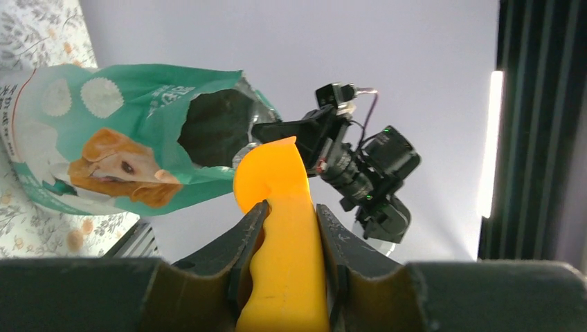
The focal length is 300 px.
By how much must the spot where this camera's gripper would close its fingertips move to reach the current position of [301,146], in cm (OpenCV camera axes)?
(1.0, -4.6, 22.2)

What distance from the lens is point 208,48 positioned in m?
0.694

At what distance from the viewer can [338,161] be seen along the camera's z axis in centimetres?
39.7

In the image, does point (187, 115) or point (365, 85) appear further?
point (365, 85)

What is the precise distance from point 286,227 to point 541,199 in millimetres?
2216

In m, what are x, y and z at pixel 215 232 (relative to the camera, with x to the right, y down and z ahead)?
(-0.222, 0.176, 0.831)

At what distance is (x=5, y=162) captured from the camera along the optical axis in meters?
0.398

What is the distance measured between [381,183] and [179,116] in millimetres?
294

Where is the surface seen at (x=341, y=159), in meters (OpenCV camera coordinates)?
(0.062, -0.013, 0.399)

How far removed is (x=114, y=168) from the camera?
0.963 feet

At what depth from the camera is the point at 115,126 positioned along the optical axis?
0.955ft

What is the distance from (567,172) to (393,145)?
176.7 cm

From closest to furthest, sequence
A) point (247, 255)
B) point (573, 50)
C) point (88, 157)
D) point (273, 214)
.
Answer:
point (247, 255) < point (273, 214) < point (88, 157) < point (573, 50)

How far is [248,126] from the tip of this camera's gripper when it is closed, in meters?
0.203

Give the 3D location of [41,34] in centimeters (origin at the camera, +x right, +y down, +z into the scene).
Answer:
(-42.6, -22.5, 49.4)

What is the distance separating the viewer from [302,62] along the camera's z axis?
28.34 inches

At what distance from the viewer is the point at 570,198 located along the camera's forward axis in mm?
1587

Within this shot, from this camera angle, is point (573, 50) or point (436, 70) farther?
point (573, 50)

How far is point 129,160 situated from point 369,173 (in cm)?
30.9

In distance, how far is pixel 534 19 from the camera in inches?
63.33

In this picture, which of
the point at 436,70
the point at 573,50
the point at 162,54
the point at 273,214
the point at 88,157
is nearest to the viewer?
the point at 273,214

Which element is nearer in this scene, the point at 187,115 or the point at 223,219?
the point at 187,115

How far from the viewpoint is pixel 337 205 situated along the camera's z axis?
78.8cm

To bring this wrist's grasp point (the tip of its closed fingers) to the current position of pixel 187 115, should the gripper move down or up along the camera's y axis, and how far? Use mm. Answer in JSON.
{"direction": "up", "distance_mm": 74}

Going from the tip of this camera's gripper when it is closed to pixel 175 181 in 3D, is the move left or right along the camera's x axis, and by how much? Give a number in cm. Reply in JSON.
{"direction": "left", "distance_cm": 11.7}

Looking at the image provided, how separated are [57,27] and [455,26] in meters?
0.846

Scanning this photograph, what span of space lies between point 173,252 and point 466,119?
88.2 centimetres
